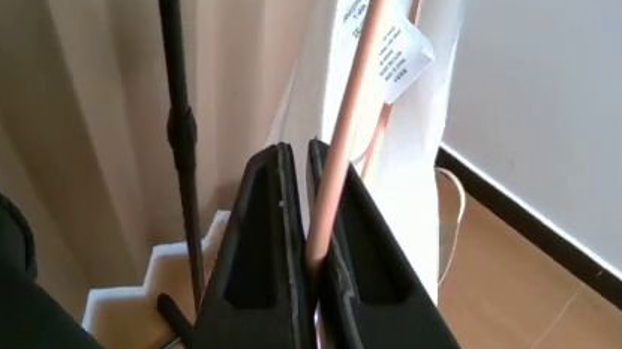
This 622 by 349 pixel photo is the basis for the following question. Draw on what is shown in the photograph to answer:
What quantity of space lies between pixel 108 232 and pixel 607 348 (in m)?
1.29

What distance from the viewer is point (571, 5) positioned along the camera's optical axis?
46.26 inches

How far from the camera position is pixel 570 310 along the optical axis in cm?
138.4

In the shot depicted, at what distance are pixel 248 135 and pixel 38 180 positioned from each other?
1.418ft

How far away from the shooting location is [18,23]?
59.3 centimetres

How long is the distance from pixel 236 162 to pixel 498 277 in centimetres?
84.4

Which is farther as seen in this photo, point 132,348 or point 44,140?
point 132,348

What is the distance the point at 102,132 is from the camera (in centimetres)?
80.8

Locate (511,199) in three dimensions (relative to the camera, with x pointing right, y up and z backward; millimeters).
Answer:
(605, -77, -1535)

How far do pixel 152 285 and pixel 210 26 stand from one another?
0.78 metres

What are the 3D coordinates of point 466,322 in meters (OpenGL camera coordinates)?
(0.410, -0.394, -1.324)

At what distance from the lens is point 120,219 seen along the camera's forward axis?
3.252ft

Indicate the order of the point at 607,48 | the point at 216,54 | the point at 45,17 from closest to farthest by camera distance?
1. the point at 45,17
2. the point at 216,54
3. the point at 607,48

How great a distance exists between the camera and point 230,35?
0.83 metres

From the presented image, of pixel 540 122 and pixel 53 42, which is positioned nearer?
pixel 53 42

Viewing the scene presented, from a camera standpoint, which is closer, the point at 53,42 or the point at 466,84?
the point at 53,42

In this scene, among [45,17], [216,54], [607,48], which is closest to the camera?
[45,17]

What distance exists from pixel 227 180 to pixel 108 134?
340mm

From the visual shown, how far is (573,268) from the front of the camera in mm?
1440

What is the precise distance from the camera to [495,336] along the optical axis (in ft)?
4.28

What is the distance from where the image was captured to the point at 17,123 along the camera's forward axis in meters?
0.69

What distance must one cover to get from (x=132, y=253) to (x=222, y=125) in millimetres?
395

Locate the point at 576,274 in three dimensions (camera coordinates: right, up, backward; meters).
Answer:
(0.747, -0.285, -1.441)
